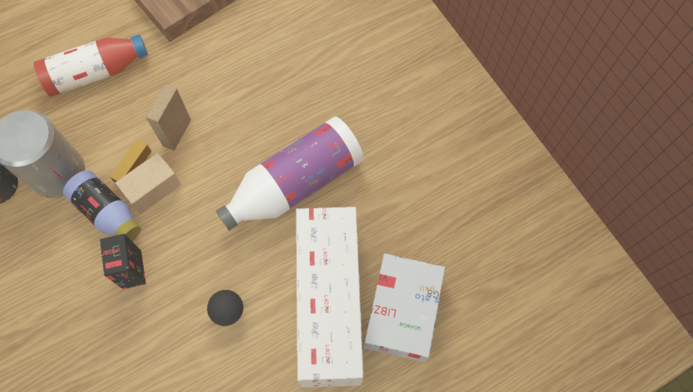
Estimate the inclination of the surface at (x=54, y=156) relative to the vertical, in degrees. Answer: 0 deg
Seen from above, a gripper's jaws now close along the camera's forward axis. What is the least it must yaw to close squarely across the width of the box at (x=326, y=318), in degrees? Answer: 88 deg
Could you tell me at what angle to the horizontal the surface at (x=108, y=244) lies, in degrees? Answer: 0 deg
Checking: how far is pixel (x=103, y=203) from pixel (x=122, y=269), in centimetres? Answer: 10.2 centimeters
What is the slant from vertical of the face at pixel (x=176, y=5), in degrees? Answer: 90 deg
